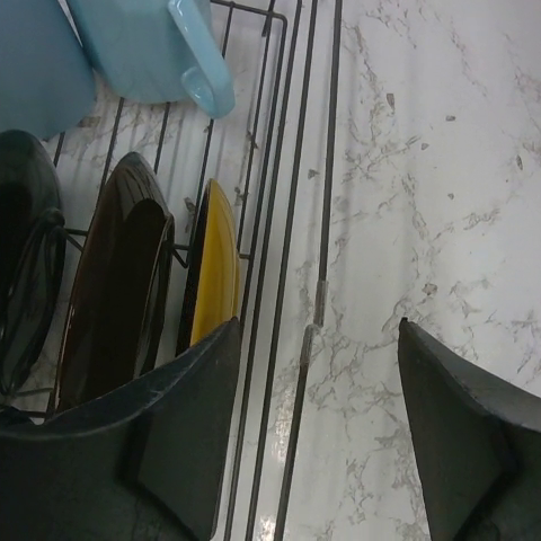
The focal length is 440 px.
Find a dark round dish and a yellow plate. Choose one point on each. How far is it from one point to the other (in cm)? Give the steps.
Dark round dish: pixel (14, 216), depth: about 17.5 cm
Yellow plate: pixel (219, 282), depth: about 16.9 cm
Gap across the image: about 8.9 cm
Depth gap = 17.5 - 16.9 = 0.6 cm
Straight-line distance = sqrt(gap across the image^2 + depth gap^2) = sqrt(8.9^2 + 0.6^2) = 8.9 cm
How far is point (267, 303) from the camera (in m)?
0.31
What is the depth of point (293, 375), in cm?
30.7
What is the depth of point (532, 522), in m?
0.06
